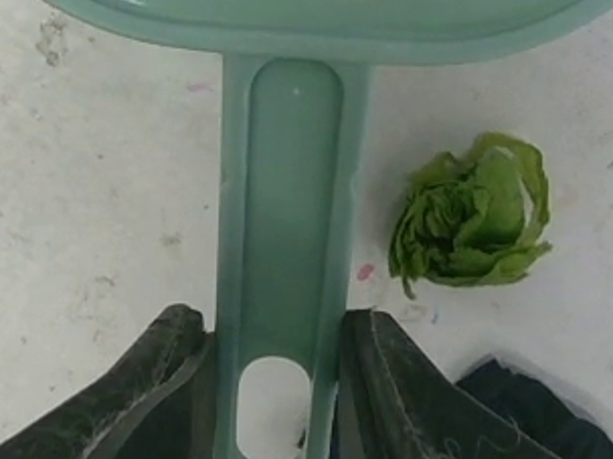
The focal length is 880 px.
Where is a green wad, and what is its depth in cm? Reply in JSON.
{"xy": [474, 205], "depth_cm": 21.2}
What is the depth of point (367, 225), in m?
0.233
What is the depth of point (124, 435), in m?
0.085
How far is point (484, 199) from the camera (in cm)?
21.3
